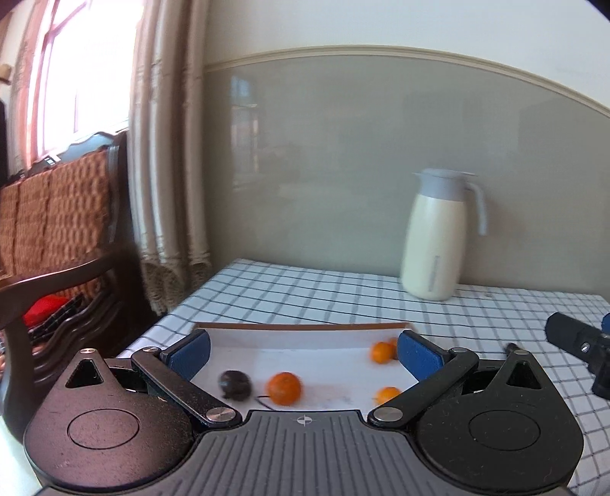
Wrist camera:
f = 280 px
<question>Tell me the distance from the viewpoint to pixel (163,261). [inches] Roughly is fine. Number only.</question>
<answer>27</answer>
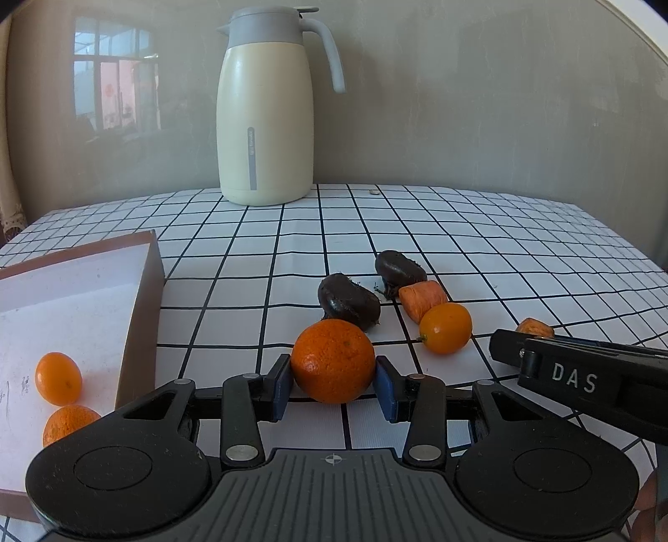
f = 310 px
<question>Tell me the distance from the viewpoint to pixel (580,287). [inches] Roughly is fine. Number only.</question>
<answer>10</answer>
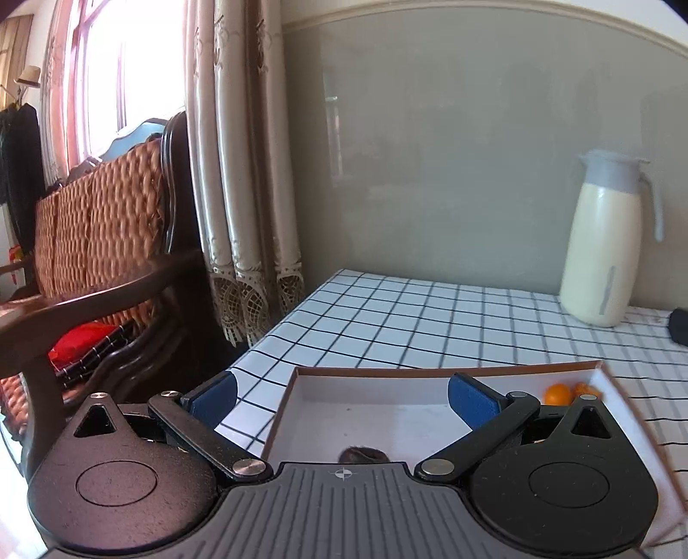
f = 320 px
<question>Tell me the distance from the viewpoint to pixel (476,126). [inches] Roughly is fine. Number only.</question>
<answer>18</answer>
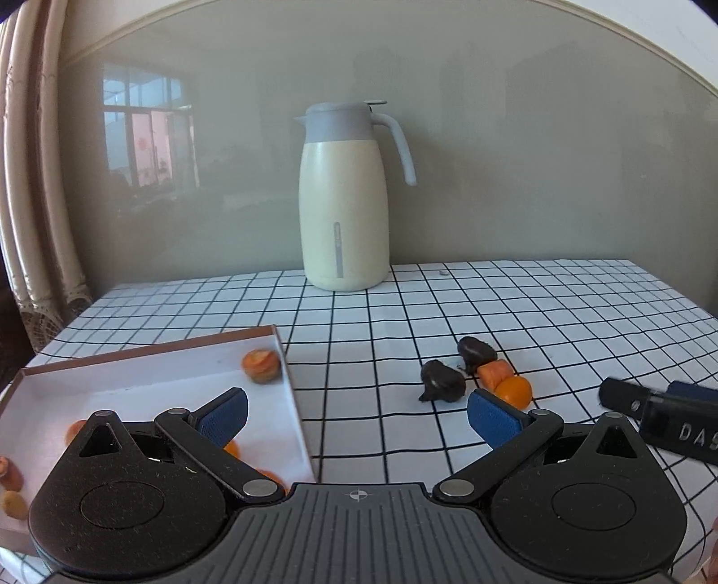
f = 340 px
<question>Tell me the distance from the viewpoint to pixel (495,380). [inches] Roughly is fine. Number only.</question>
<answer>11</answer>
